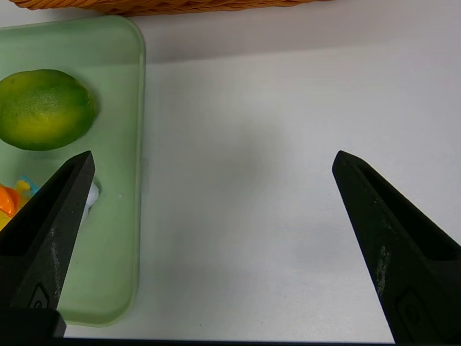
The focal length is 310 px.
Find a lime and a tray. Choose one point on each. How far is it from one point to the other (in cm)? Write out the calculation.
Lime: at (41, 105), depth ≈ 23.6 cm
Tray: at (92, 48), depth ≈ 30.1 cm
Offset across the image ≈ 7.2 cm
Depth offset = 30.1 - 23.6 = 6.5 cm
Distance = √(offset across the image² + depth offset²) = √(7.2² + 6.5²) = 9.7 cm
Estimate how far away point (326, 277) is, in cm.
23.7
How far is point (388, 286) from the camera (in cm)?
8.8
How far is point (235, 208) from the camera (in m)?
0.26
